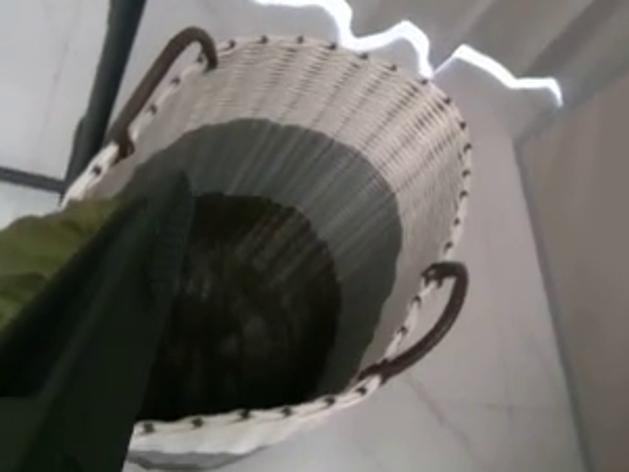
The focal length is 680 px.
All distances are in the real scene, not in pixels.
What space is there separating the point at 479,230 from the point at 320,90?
66.1cm

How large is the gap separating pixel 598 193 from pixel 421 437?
23.47 inches

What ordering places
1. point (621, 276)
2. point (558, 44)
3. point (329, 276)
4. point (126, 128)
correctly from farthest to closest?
point (558, 44) > point (621, 276) > point (329, 276) > point (126, 128)

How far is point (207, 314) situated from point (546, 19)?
0.955 metres

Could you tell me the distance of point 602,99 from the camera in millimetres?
1311

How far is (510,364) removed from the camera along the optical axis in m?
1.220

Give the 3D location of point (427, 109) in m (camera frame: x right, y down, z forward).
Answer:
(0.139, -0.153, 0.801)

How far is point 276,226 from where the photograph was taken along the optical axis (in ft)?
3.250

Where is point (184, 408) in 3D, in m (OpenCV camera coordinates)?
(-0.167, 0.228, 0.934)

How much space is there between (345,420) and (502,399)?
310 mm

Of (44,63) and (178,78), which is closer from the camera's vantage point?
(178,78)

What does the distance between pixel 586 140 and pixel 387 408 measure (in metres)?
0.690

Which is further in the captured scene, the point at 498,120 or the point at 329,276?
the point at 498,120

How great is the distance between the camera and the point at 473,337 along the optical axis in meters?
1.211

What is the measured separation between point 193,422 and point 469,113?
113.1 cm

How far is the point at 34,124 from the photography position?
1.056m

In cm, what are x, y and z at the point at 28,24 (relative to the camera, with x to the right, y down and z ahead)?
(-45.5, -34.3, 112.8)

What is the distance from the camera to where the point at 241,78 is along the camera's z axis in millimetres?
722

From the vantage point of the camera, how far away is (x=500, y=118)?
1.524 metres

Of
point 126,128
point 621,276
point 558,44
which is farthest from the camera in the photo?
point 558,44

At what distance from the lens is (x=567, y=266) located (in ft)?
4.285

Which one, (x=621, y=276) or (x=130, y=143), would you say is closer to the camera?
(x=130, y=143)

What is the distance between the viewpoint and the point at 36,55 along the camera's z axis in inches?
43.71
